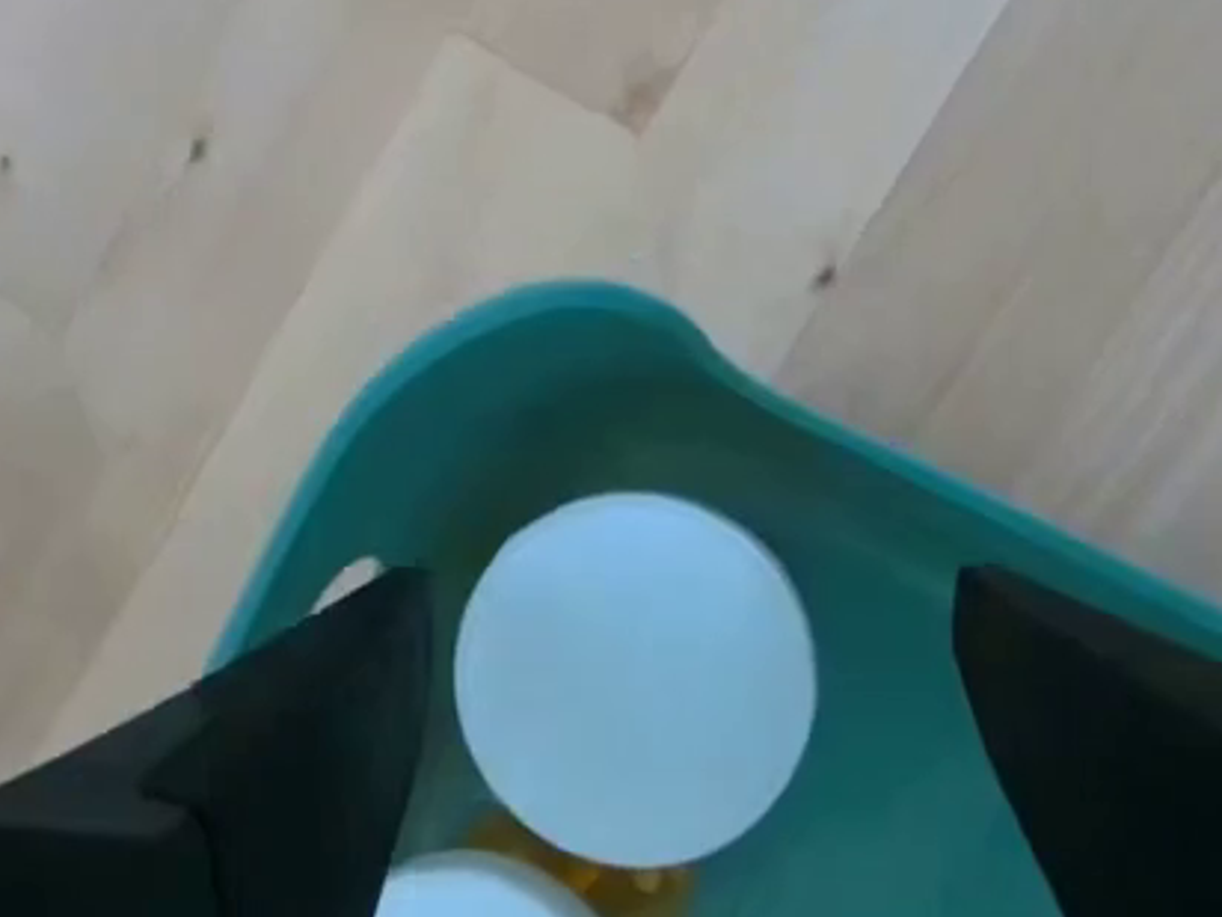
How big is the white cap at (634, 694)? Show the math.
Real span ≈ 4.3 cm
Edge pixels: (634, 494), (634, 865)
Apparent span = 865 − 494 = 371 px
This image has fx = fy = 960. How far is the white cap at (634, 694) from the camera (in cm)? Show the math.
Distance = focal length × real span / apparent span = 960 × 4.3 / 371 = 11.1 cm
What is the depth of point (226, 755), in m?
0.065
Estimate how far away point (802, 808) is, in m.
0.174
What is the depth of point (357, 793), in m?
0.083
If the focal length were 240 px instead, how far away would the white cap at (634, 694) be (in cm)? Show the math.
Distance = focal length × real span / apparent span = 240 × 4.3 / 371 = 2.8 cm
